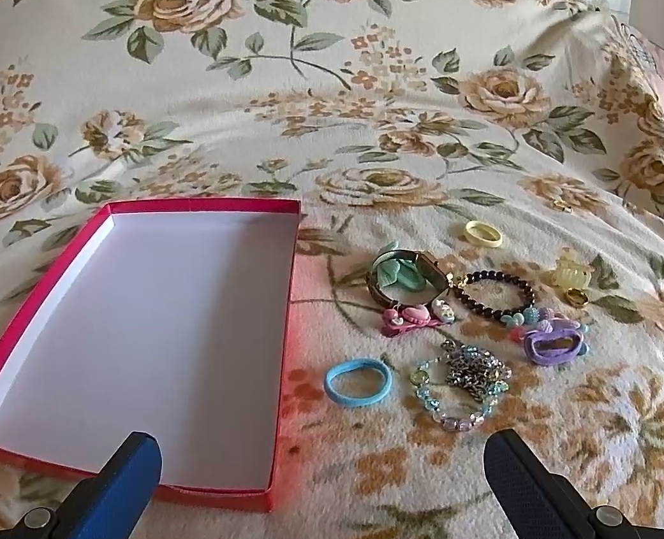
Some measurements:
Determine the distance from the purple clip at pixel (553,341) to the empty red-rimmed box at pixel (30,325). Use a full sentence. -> The vector from the purple clip at pixel (553,341) to the empty red-rimmed box at pixel (30,325) has a length of 432 millimeters.
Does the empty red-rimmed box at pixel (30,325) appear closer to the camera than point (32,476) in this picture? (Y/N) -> N.
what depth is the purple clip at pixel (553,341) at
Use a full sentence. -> The z-distance from the camera to the purple clip at pixel (553,341) is 274 millimeters.
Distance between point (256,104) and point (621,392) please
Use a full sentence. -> A straight line from point (256,104) to point (621,392) would be 650 millimeters long.
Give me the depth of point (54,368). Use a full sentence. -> The camera sees point (54,368) at a depth of 251 millimeters.
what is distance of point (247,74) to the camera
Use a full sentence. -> From the lens, point (247,74) is about 609 millimeters away.
